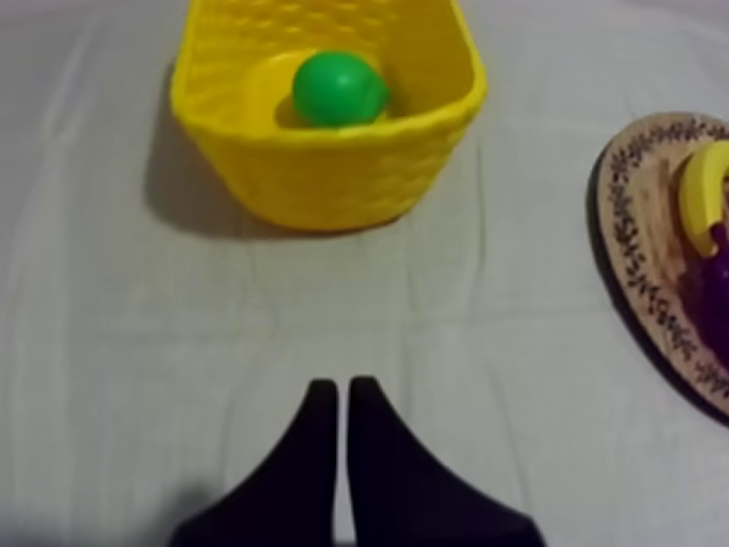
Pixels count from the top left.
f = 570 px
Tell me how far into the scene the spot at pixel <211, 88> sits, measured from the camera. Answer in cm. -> Close to 39.4 cm.
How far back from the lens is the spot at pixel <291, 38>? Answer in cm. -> Depth: 47.4 cm.
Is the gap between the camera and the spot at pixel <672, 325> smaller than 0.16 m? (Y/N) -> N
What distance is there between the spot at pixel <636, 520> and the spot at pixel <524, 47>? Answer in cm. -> It comes to 45.5 cm.
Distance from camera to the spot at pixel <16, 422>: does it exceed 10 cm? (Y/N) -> Y
